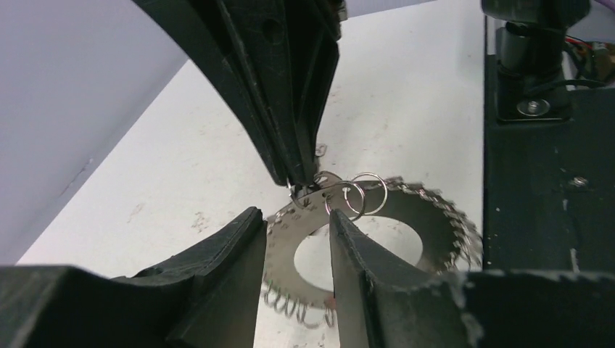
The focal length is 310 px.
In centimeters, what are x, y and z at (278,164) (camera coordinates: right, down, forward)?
(-1.4, -0.7, 16.0)

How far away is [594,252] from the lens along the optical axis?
25.6 centimetres

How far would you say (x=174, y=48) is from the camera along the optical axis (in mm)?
853

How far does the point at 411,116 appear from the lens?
0.43 metres

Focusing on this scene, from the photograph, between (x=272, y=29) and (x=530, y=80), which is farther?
(x=530, y=80)

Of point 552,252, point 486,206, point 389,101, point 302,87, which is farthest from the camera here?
point 389,101

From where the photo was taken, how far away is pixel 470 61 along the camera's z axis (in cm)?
45.5

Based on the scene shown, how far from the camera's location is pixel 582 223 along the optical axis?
27.2 cm

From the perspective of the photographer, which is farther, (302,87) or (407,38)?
(407,38)

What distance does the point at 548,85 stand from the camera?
1.150 ft

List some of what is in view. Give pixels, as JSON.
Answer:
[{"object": "keyring", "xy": [362, 193]}]

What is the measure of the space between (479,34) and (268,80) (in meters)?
0.49

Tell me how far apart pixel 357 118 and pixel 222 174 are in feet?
0.74

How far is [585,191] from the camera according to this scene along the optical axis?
0.29 metres

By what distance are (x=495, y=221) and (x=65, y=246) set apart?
63.1 cm

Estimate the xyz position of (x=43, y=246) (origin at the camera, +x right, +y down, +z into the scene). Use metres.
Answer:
(-0.457, 0.120, 0.541)

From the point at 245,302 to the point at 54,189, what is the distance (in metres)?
0.72

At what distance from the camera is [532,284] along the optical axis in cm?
3.2
